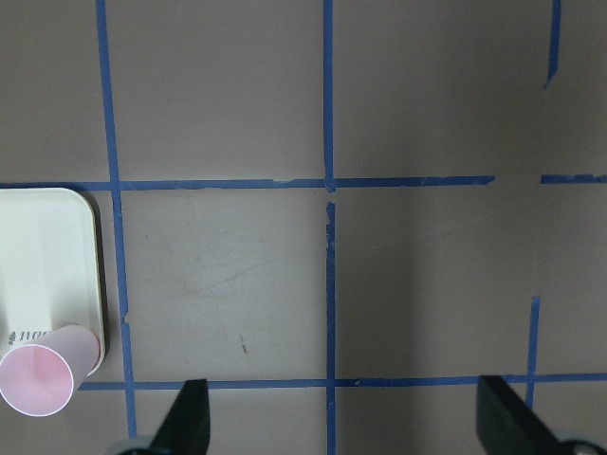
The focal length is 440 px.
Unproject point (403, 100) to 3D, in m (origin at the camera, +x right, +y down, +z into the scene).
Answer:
(0.100, -0.137, 0.478)

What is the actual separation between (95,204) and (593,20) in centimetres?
57.3

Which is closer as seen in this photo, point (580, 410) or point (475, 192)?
point (475, 192)

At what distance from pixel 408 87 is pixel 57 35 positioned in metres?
0.373

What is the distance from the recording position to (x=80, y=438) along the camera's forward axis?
54.3cm

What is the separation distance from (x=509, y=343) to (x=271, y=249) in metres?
0.304

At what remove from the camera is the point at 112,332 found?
0.519m

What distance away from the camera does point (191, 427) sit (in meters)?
0.116

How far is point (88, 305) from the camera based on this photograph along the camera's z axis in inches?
20.01

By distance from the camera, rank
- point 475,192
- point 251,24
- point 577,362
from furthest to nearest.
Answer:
point 577,362
point 475,192
point 251,24

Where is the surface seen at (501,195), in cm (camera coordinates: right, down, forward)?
(21.3, -3.5, 49.7)

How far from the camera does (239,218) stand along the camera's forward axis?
0.498 metres

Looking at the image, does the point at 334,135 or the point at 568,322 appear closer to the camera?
the point at 334,135

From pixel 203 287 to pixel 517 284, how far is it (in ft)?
1.195

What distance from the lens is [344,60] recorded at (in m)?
0.470

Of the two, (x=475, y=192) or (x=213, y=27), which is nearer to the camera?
(x=213, y=27)

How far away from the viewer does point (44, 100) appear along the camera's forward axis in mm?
473

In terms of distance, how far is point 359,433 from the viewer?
21.48 inches

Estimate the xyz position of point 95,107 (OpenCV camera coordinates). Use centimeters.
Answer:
(-23.2, -12.8, 47.5)

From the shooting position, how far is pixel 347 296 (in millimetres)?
515

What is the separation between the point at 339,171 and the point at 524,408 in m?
0.392

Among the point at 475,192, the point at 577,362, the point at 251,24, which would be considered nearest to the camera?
the point at 251,24

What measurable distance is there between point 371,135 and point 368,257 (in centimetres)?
13.7
